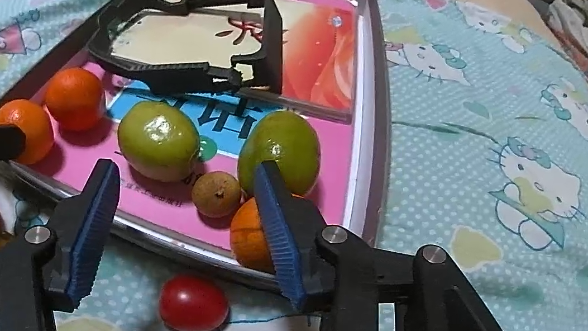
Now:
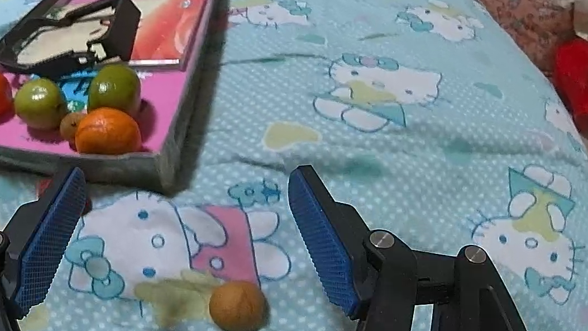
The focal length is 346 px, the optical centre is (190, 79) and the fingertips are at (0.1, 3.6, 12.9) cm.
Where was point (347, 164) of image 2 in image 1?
[518, 290]
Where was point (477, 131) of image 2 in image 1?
out of view
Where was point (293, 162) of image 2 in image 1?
[476, 285]
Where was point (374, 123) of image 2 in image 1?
[542, 240]
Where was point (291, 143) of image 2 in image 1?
[480, 262]
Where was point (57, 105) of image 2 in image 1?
[192, 156]
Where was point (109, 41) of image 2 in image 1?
[263, 63]
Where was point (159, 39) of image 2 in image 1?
[315, 69]
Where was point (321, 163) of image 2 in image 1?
[498, 287]
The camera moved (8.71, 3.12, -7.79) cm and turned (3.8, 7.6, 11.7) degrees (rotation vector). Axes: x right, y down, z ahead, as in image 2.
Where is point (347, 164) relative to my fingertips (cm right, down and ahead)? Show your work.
Match in image 1: (518, 290)
Lens distortion: too large to triangulate
Depth ≈ 18.5 cm
Right of the camera ≈ 9.3 cm
Down from the camera ≈ 5.0 cm
From the fingertips = (right, down, depth) − fingertips = (9.3, 5.0, 18.5) − (0.1, 3.6, 12.9) = (9.2, 1.4, 5.6) cm
Would the fingertips close on that exact spot? no
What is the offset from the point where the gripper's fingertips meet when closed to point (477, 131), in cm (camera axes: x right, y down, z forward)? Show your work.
Match in image 1: out of view, so can't triangulate
Depth ≈ 17.9 cm
Right of the camera ≈ 20.2 cm
Down from the camera ≈ 3.7 cm
From the fingertips = (right, down, depth) − fingertips = (20.2, 3.7, 17.9) − (0.1, 3.6, 12.9) = (20.1, 0.1, 5.0) cm
Would the fingertips close on that exact spot? no
